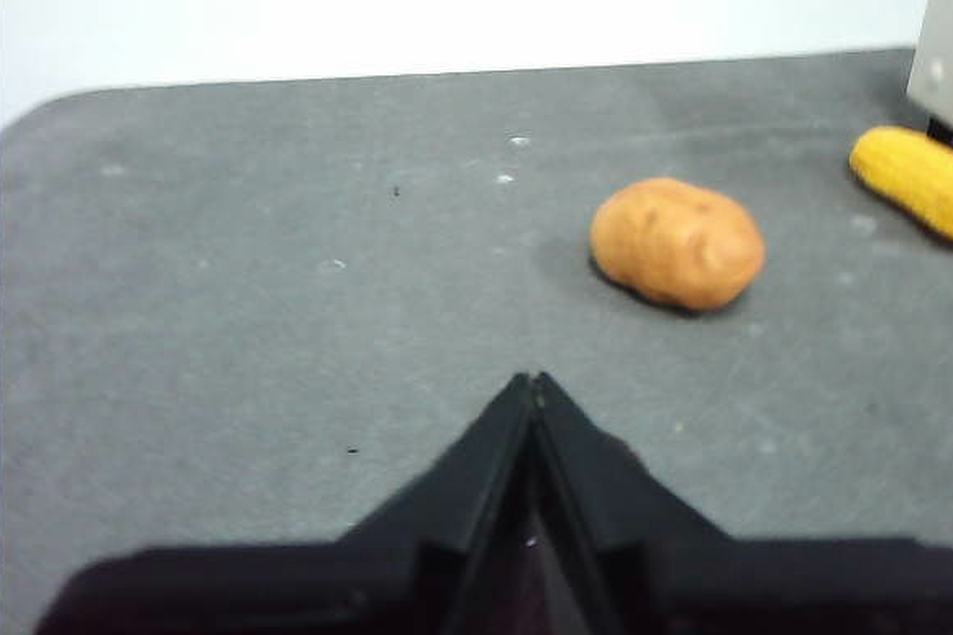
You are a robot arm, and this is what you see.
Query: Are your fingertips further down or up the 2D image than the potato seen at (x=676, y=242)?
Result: In the 2D image, the fingertips appear further down.
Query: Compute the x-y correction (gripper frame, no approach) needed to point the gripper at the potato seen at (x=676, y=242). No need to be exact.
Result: It's 7 centimeters right and 5 centimeters down in the gripper's frame.
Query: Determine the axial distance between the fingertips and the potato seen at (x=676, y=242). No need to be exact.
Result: It's 22 centimeters.
